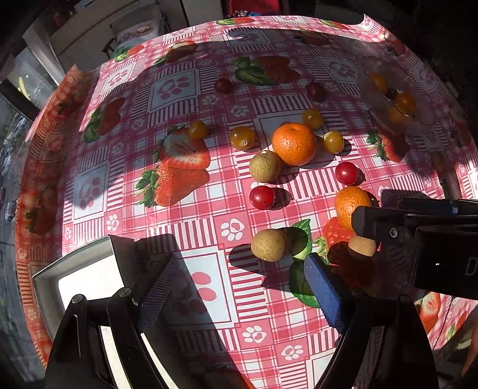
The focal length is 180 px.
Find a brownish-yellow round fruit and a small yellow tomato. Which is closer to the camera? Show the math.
Brownish-yellow round fruit: pixel (269, 245), depth ~ 12.4 cm
Small yellow tomato: pixel (312, 119), depth ~ 15.6 cm
Comparison: 12.4 < 15.6
Closer to the camera: brownish-yellow round fruit
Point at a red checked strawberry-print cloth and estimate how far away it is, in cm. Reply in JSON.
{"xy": [98, 134], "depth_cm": 19.9}
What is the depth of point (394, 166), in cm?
15.5
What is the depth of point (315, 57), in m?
0.21
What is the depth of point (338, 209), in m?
0.13
